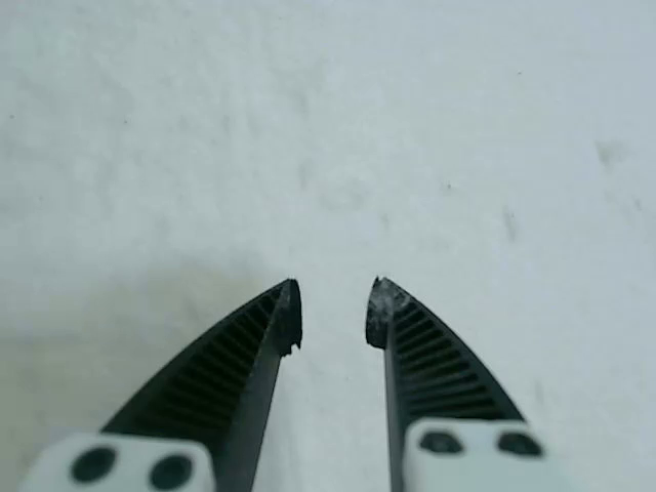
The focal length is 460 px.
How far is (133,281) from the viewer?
0.153m

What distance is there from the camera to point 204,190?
0.560 ft

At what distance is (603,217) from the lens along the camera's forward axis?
237mm

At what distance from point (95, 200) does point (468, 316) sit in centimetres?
15.1

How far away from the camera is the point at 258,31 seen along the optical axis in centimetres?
19.2

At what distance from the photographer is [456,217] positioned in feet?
0.677

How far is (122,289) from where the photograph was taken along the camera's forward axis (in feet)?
0.496

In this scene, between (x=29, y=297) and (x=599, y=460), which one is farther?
(x=599, y=460)

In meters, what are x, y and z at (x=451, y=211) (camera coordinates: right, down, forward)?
(0.050, -0.016, 0.206)

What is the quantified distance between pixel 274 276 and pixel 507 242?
0.111 meters

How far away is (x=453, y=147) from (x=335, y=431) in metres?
0.133

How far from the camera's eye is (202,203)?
0.170 metres

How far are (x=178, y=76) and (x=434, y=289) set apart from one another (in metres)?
0.132

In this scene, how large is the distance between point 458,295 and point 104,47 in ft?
0.553

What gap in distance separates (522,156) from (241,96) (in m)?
0.136

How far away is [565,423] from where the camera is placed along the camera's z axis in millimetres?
203

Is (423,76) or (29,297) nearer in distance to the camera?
(29,297)

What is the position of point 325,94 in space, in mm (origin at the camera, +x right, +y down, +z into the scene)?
(-6, -64, 196)

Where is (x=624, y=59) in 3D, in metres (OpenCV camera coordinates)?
(0.168, -0.109, 0.271)

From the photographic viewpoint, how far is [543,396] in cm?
20.2

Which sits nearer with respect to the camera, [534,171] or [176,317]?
[176,317]
